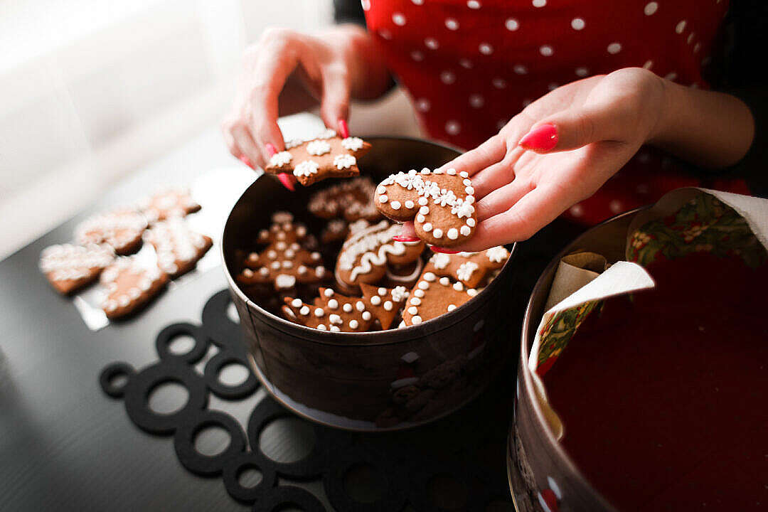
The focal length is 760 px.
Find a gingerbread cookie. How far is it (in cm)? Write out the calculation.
Pixel: (319, 158)
Edge pixels: (264, 169), (370, 148)
Size in pixels = sqrt((370 - 264)^2 + (169 - 148)^2) = 108 px
Real size: about 6.0 cm
Distance = focal length * real size / size in pixels = 760 * 6.0 / 108 = 42.2 cm
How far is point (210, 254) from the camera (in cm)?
52.7
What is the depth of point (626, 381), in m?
0.395
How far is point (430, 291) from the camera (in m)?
0.406
